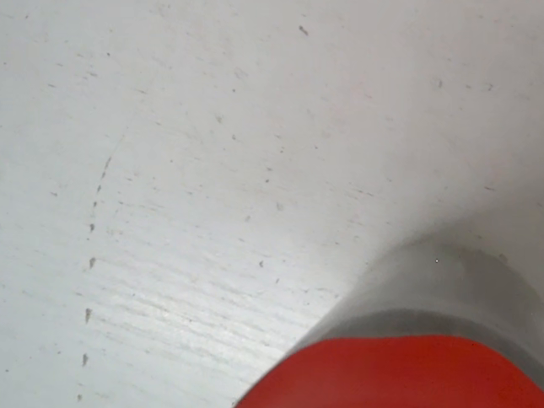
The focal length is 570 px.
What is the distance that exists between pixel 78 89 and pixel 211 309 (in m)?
0.09

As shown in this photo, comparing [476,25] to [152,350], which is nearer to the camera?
[476,25]

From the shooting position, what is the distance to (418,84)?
0.598ft

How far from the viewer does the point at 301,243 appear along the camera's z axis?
7.91 inches

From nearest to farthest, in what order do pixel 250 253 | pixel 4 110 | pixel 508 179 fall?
1. pixel 508 179
2. pixel 250 253
3. pixel 4 110

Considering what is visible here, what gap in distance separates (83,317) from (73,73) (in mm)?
83

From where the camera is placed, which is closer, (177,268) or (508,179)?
(508,179)

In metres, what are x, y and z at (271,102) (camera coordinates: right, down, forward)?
(0.002, -0.032, 0.201)

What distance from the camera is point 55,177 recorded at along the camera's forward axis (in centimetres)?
23.3

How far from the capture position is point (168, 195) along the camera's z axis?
0.713ft

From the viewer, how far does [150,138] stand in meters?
0.22

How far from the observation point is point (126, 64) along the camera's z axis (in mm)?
219

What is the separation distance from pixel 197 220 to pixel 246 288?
0.094 ft

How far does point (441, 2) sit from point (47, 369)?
0.628 feet

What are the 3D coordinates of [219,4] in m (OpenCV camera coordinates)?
(-0.015, -0.064, 0.205)

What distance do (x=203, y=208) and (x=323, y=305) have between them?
0.05 meters

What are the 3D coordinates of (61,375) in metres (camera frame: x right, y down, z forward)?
(-0.075, 0.060, 0.239)

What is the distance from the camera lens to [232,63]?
8.08 inches

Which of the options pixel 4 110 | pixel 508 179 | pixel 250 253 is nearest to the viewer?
pixel 508 179

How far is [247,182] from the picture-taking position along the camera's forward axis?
0.677 ft

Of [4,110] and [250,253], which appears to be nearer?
[250,253]

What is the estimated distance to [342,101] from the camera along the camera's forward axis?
192mm

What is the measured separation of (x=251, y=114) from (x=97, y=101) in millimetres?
58
